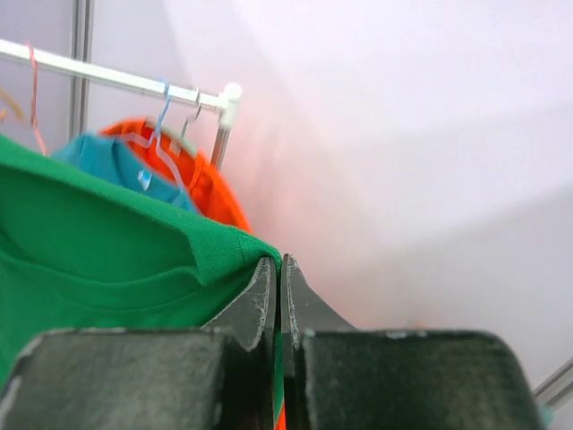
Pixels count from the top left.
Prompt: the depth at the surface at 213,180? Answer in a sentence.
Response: The camera is 54.1 cm from the surface at 213,180.

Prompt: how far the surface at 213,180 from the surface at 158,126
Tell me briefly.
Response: About 15.0 cm apart.

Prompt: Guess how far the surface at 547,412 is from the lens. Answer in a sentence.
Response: It's about 58.9 cm away.

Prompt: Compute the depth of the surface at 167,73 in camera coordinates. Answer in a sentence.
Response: The depth is 77.5 cm.

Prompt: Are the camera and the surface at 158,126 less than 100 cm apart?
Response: Yep.

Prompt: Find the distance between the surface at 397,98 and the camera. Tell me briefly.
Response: 59.1 cm or so.

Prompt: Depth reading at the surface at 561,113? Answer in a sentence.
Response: The surface at 561,113 sits about 50.1 cm away.

